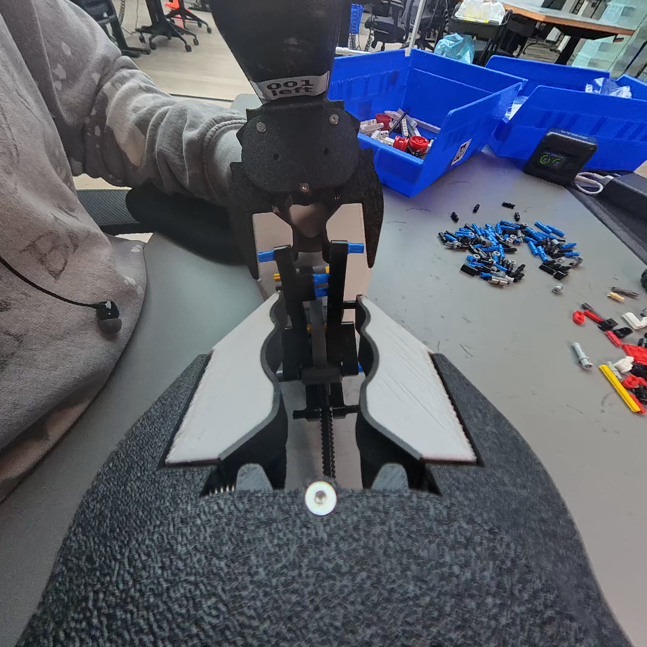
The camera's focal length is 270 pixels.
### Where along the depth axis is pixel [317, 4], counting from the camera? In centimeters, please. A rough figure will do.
9 cm

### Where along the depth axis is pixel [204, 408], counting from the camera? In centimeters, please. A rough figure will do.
7 cm

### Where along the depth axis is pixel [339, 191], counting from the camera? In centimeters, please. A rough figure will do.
17 cm

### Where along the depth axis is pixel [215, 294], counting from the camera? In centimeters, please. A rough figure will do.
24 cm

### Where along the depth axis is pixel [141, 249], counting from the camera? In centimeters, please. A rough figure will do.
26 cm

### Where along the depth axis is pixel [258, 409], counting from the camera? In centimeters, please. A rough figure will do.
7 cm

